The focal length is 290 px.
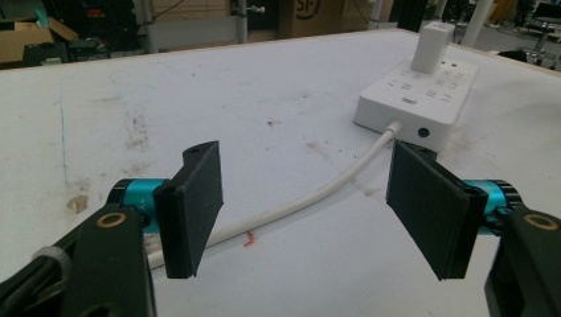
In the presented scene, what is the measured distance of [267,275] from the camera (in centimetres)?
15.3

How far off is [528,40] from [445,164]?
4077 millimetres

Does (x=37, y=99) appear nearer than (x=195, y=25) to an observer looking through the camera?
Yes

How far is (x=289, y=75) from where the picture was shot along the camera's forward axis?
388 mm

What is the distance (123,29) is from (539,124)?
2786 mm

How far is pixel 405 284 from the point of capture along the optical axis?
153 millimetres

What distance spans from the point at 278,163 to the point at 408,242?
109 millimetres

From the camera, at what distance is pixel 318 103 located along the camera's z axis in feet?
1.062

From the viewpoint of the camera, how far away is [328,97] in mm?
341

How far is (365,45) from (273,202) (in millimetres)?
444

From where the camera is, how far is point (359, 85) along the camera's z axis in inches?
14.71

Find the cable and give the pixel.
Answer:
[297,205]

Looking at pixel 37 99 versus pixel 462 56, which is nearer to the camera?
pixel 37 99

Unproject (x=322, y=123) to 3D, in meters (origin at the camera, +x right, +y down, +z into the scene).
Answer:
(0.041, -0.035, 0.288)

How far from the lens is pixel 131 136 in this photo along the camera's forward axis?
0.250m

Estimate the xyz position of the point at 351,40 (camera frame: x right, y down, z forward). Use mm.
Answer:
(137, -230, 556)

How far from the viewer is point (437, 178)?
8.2 centimetres

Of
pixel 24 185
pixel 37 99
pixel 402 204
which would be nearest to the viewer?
pixel 402 204
